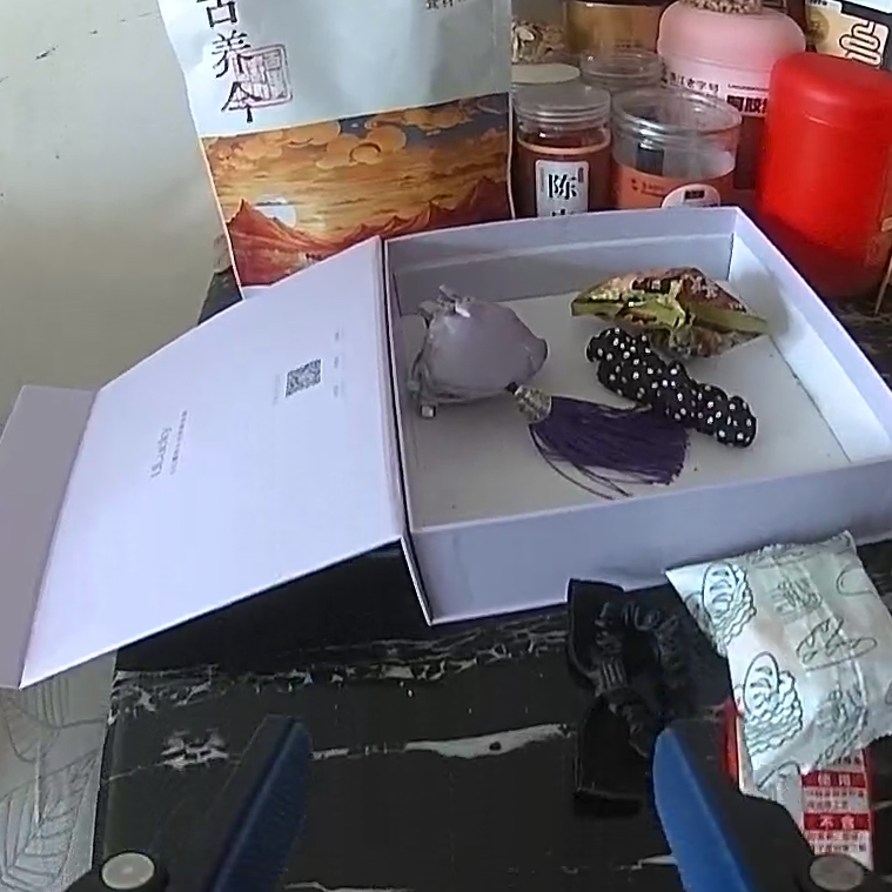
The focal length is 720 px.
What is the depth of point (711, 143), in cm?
38.4
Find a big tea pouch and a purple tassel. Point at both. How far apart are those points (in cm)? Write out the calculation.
Big tea pouch: at (342, 56), depth ≈ 32.4 cm
Purple tassel: at (615, 442), depth ≈ 34.8 cm
Offset across the image ≈ 25.5 cm
Depth offset = 34.8 - 32.4 = 2.4 cm
Distance = √(offset across the image² + depth offset²) = √(25.5² + 2.4²) = 25.6 cm
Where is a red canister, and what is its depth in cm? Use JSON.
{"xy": [842, 165], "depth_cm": 36.1}
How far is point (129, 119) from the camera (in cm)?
49.9
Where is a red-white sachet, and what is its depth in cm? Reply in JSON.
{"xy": [829, 811], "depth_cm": 23.0}
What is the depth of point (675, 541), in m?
0.287
